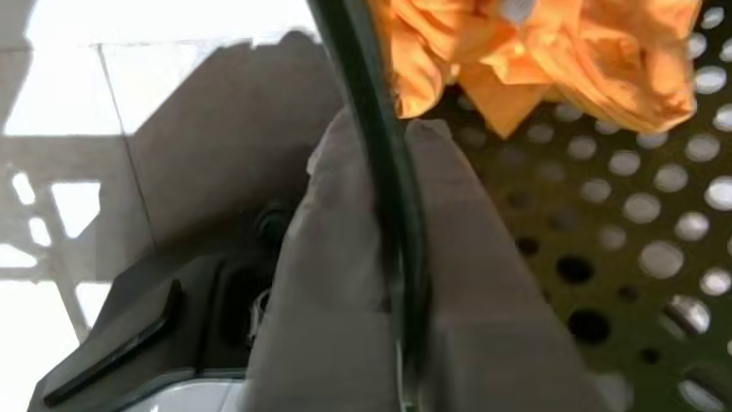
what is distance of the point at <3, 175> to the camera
Approximately 52.4 cm.
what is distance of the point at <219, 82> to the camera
Approximately 48.3 cm.
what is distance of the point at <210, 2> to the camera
Approximately 43.7 cm.
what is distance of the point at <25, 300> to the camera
Approximately 64.0 cm.
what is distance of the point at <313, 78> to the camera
Approximately 49.0 cm.
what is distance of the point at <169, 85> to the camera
Approximately 47.9 cm.
